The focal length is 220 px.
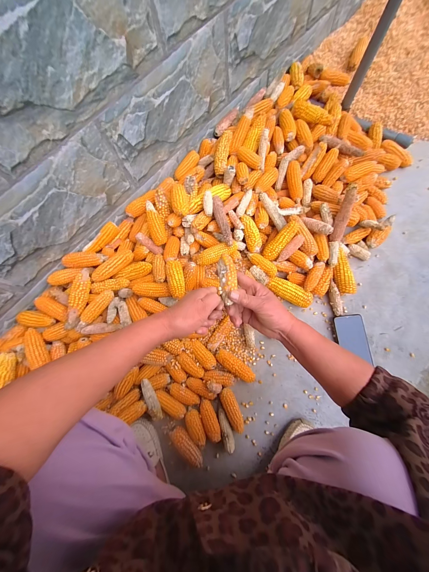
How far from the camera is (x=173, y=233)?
0.626 meters

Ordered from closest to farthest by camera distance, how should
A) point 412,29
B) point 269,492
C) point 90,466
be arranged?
point 269,492 < point 90,466 < point 412,29

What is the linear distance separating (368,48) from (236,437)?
1.112 m

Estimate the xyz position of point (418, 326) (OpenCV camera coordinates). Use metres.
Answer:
(0.552, 0.111, 0.586)

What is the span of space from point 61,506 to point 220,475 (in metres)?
0.416

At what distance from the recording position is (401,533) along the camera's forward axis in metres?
0.151

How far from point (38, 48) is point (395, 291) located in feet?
2.971

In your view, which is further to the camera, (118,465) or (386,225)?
(386,225)

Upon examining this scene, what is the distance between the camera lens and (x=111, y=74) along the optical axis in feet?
1.347

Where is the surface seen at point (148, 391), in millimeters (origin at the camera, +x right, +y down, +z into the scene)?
(-164, 263, 540)

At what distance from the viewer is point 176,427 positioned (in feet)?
1.785

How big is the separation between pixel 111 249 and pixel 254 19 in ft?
2.318

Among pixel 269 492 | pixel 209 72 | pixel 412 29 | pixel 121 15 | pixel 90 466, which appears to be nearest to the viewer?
pixel 269 492

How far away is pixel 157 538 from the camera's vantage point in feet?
0.671

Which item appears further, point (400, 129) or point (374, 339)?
point (400, 129)

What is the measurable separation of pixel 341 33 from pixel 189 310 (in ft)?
4.143

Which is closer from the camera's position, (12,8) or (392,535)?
(392,535)

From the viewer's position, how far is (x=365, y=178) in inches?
25.09

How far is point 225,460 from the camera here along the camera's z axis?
54.4 cm

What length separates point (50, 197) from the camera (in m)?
0.461

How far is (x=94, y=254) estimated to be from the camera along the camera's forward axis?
1.890 ft

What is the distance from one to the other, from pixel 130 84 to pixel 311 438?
689 millimetres

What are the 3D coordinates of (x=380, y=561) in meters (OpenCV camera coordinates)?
(0.115, 0.192, 0.150)
